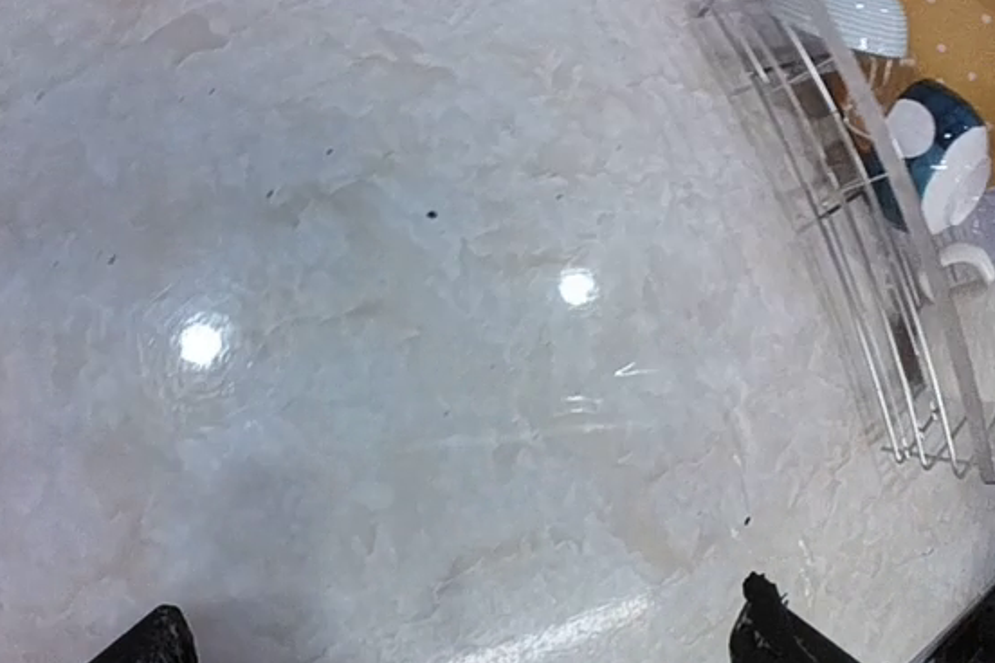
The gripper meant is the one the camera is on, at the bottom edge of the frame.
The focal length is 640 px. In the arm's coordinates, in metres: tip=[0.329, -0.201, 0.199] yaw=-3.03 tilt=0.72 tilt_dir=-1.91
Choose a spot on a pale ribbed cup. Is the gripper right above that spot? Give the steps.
Pale ribbed cup: pixel (849, 0)
Going straight down, the gripper lands at: (305, 516)
Gap right in the picture ≈ 0.305 m
Gap up in the picture ≈ 0.294 m
Picture right, in the arm's axes = (cos(yaw), sin(yaw)) = (cos(-3.03), sin(-3.03)) = (-0.994, -0.111)
Picture up, in the arm's axes = (-sin(yaw), cos(yaw)) = (0.111, -0.994)
Move = gap right × picture right + gap up × picture up = 0.305 × (-0.994, -0.111) + 0.294 × (0.111, -0.994) = (-0.271, -0.326) m
New position = tip + move = (0.329, -0.201) + (-0.271, -0.326) = (0.058, -0.527) m
Distance to move = √((-0.271)² + (-0.326)²) = 0.424 m
Lined up (within 0.02 m)? 0.424 ≥ 0.02, so no
